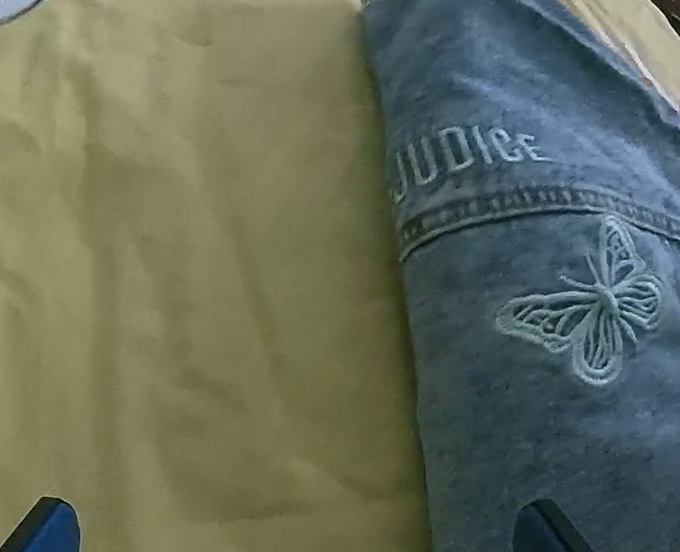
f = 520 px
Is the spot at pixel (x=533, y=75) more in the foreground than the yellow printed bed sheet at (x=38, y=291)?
no
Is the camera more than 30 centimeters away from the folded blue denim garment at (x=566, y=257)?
no
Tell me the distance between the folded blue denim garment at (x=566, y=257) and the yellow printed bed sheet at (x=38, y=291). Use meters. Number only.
0.19
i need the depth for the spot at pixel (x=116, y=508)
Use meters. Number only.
0.15
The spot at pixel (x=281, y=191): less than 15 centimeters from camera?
no
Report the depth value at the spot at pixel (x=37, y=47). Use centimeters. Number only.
23
